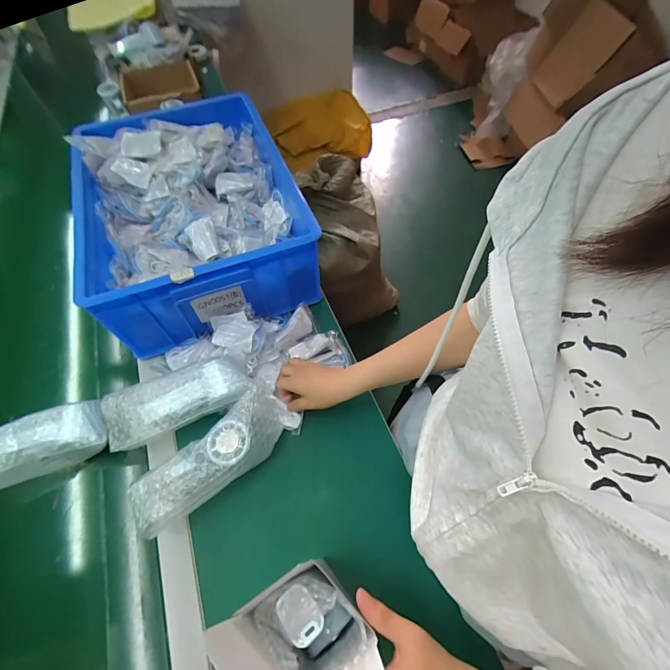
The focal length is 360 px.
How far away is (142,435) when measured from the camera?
0.482m

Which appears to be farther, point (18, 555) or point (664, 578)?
point (18, 555)

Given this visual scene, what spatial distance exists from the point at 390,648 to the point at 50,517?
0.779 m

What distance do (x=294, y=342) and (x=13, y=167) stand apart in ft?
3.485

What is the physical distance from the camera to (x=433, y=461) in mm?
363

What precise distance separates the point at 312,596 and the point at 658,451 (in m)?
0.264

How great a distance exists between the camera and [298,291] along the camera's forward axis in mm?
619

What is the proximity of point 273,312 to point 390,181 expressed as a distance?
70.23 inches

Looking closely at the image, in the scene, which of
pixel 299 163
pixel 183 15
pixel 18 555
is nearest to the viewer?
pixel 18 555

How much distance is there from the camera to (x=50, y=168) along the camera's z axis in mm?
1067

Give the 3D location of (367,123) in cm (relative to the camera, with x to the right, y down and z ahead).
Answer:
(16.2, -107.3, 184.4)

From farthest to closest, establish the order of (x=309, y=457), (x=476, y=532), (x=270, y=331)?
(x=270, y=331), (x=309, y=457), (x=476, y=532)

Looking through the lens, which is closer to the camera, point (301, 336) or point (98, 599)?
point (301, 336)

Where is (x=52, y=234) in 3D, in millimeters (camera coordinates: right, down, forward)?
(-904, -323, 1166)

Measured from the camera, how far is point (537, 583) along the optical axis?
24.4 centimetres

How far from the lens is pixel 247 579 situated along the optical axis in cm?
45.1

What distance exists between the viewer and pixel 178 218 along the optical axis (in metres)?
0.635

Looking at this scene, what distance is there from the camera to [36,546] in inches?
28.06

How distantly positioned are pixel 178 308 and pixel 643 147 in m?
0.526

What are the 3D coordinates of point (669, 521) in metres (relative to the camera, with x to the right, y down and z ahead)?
(0.137, 0.076, 0.149)

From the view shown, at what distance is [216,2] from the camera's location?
120.8 centimetres

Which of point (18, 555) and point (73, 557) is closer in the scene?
point (18, 555)

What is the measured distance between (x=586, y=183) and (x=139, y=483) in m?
0.524
